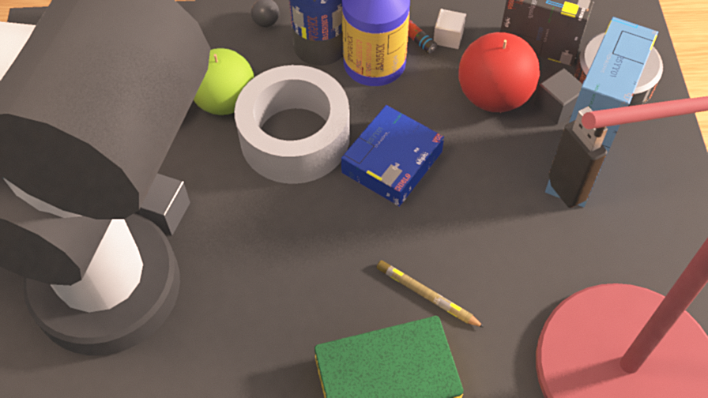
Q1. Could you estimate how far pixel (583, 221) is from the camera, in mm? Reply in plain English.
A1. About 832 mm.

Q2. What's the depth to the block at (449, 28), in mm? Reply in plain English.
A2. 925 mm or so.

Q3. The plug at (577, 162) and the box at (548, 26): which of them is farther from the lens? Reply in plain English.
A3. Farther: the box

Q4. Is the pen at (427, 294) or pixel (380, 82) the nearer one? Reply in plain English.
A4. Closer: the pen at (427, 294)

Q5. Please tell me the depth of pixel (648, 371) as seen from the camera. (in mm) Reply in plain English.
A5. Maybe 738 mm.

